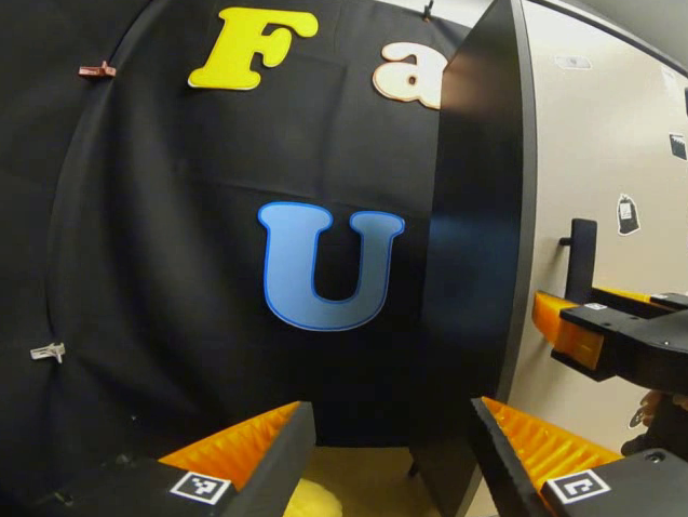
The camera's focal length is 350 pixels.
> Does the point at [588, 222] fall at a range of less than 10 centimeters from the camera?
No.
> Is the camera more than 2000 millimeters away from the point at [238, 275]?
No.
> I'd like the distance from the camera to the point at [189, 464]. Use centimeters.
About 9.1 centimeters.
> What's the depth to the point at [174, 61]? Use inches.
About 25.5 inches.
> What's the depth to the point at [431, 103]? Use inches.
About 30.6 inches.
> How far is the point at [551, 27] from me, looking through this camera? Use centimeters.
About 27.6 centimeters.
